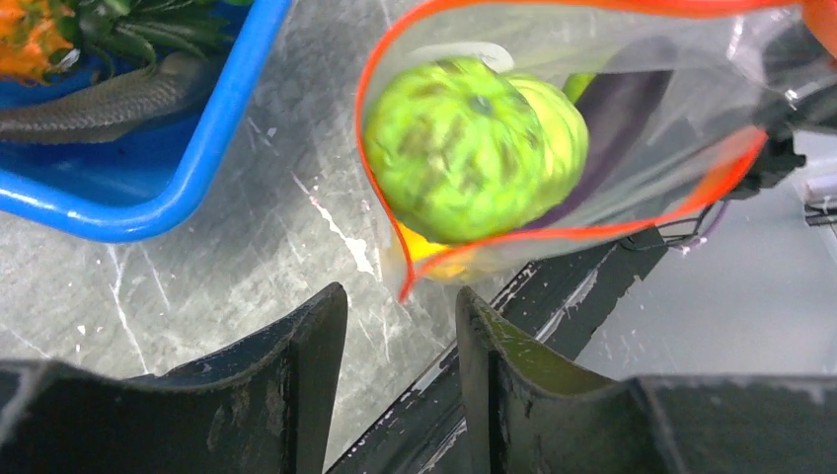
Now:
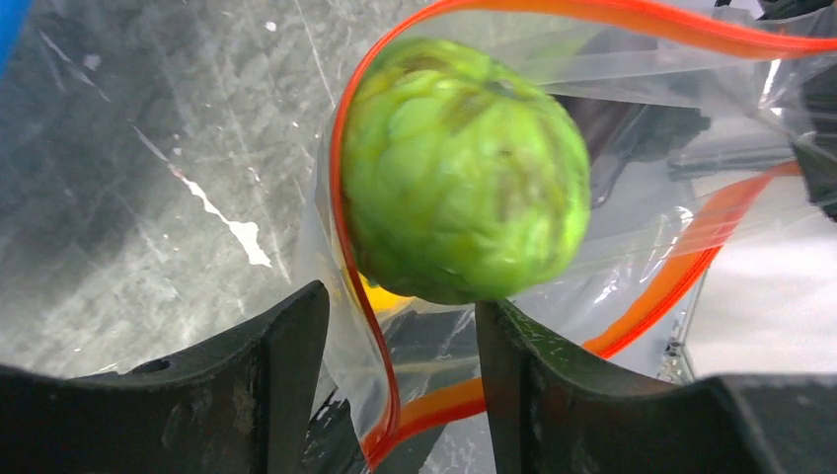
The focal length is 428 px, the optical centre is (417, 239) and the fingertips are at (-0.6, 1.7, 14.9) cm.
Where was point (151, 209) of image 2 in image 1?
[296, 226]
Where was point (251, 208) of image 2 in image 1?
[362, 229]
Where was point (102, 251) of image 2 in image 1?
[265, 251]
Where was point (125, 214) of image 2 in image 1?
[281, 228]
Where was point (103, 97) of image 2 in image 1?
[275, 153]
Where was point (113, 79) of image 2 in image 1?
[282, 141]
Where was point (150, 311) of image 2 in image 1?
[289, 296]
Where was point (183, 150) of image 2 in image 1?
[319, 187]
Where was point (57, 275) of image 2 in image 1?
[240, 264]
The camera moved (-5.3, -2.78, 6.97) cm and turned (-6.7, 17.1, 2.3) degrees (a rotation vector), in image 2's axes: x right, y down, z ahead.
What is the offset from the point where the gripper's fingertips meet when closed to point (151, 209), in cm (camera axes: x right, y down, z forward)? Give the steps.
Match in image 1: (296, 226)
Lens distortion: small
Without the rotation = (296, 226) rotated by (6.7, -17.1, -2.3) degrees = (136, 178)
Shift in y = 178 - 209 = -31 px
Pixels from centre = 178 - 239 = -61 px
Depth = (focal length · move down - pixels from centre · move ahead) / shift = (428 · (-2.78) - (-61) · 6.97) / (-31) = (-1189.84 - (-425.17)) / (-31) = -764.67 / (-31) = 24.7 cm
Right of the camera ≈ -15.5 cm
Down from the camera ≈ -1.7 cm
From the fingertips = (right, down, depth) - fingertips = (-15.5, -1.7, 24.7) - (-0.6, 1.7, 14.9) = (-14.9, -3.4, 9.8) cm
Between the fingers? no
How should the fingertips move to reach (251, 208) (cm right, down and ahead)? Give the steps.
Match in image 1: (362, 229)
Lens distortion: small
Without the rotation = (362, 229) rotated by (6.7, -17.1, -2.3) degrees = (220, 180)
Shift in x = 220 - 251 = -31 px
Pixels from centre = 220 - 417 = -197 px
Depth = (focal length · move right - pixels from centre · move ahead) / shift = (428 · (-5.3) - (-197) · 6.97) / (-31) = (-2268.4 - (-1373.09)) / (-31) = -895.31 / (-31) = 28.9 cm
Right of the camera = (x - centre x) · depth / focal length = (251 - 417) · 28.9 / 428 = -11.2 cm
Down from the camera = (y - centre y) · depth / focal length = (208 - 239) · 28.9 / 428 = -2.1 cm
From the fingertips = (right, down, depth) - fingertips = (-11.2, -2.1, 28.9) - (-0.6, 1.7, 14.9) = (-10.6, -3.8, 14.0) cm
Between the fingers? no
